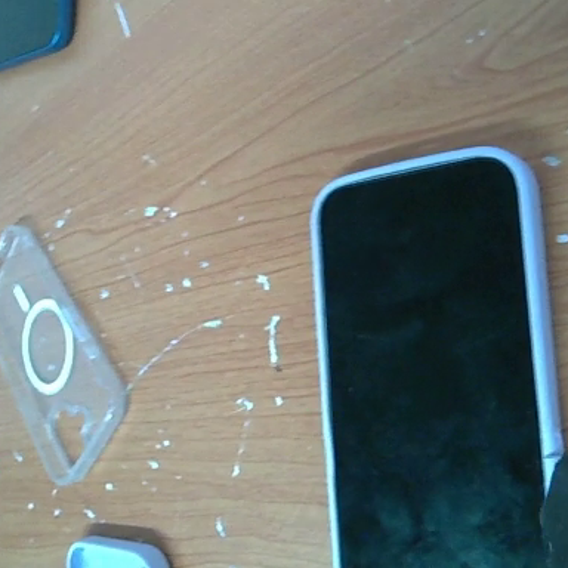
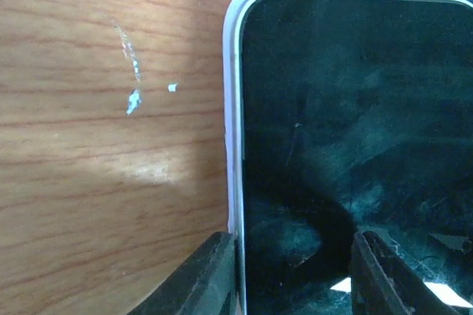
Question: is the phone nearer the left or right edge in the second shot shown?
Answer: Right.

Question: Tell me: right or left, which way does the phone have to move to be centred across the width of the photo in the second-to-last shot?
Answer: Left.

